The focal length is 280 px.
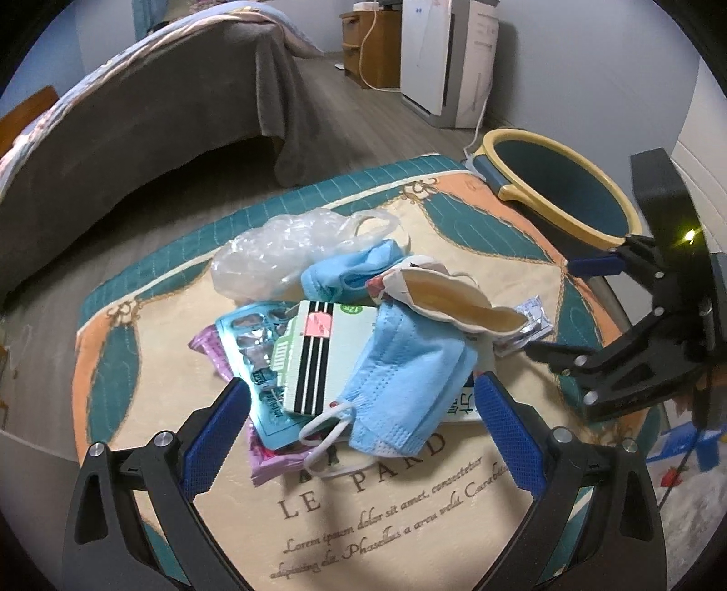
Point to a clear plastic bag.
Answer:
(282, 250)

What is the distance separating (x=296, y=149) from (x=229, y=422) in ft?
2.294

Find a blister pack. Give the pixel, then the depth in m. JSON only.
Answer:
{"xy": [255, 355], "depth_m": 0.159}

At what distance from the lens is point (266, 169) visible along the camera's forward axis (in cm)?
72.6

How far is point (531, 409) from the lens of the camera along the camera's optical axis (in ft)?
0.251

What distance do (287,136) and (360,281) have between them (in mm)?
597

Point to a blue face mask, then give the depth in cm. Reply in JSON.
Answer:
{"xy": [409, 378], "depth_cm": 12.4}

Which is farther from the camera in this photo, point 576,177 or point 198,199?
point 198,199

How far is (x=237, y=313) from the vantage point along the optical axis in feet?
0.579

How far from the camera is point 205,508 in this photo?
0.406 feet

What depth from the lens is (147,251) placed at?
56.9cm

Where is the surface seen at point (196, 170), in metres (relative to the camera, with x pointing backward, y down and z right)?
(-0.754, -0.442, -0.571)

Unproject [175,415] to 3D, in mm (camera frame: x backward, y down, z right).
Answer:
(-159, 85, -139)

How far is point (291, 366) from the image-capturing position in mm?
143

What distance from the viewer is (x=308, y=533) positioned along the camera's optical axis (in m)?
0.122

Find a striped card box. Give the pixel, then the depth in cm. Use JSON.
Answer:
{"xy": [314, 359], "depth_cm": 14.7}

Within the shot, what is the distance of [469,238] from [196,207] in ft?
2.382

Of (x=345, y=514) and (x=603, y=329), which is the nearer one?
(x=345, y=514)

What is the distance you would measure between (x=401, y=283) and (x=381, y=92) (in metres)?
1.526

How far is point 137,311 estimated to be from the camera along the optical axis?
199 millimetres

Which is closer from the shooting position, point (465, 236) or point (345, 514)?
point (345, 514)

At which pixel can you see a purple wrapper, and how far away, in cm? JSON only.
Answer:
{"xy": [273, 459], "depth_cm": 12.7}
